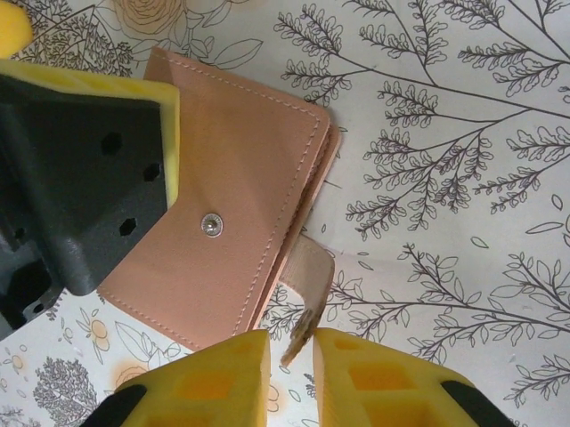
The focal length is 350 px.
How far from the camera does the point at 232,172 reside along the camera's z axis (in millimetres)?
125

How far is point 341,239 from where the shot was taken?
0.13m

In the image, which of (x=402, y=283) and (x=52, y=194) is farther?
(x=402, y=283)

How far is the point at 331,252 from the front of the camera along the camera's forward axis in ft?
0.42

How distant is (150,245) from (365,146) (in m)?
0.09

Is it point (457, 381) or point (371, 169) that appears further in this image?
point (371, 169)

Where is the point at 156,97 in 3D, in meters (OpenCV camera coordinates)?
(-0.038, -0.033, 0.099)

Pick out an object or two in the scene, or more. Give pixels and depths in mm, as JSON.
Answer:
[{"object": "card holder", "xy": [240, 177], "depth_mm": 125}]

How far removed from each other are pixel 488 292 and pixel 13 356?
10.41 inches

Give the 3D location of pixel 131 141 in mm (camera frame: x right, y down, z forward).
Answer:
(-40, -18, 88)

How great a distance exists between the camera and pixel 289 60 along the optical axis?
12.1 centimetres

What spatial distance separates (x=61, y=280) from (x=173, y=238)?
45 mm

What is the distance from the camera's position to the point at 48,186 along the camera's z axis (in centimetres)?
7.3

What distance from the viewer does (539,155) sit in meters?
0.10

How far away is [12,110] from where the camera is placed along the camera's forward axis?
0.06m

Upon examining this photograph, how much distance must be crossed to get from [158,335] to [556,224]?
166 millimetres

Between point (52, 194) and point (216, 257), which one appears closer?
point (52, 194)

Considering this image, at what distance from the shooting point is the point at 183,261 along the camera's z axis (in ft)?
0.45
